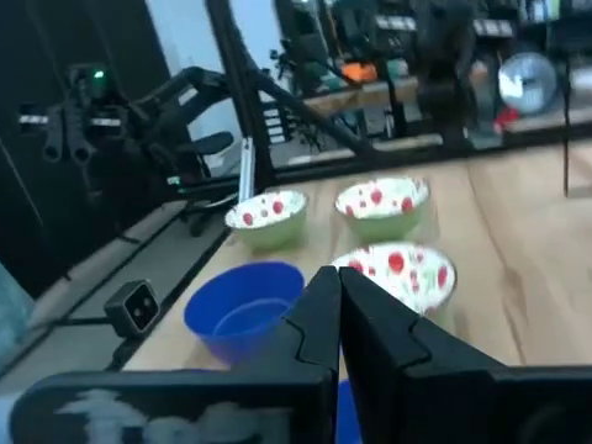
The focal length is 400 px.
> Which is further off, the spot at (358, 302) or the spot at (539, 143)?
the spot at (539, 143)
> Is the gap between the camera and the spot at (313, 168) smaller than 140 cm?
yes
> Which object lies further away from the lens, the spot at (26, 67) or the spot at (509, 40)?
the spot at (26, 67)
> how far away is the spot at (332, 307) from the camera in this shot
about 7.9 cm
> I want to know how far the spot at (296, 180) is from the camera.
about 80.6 cm
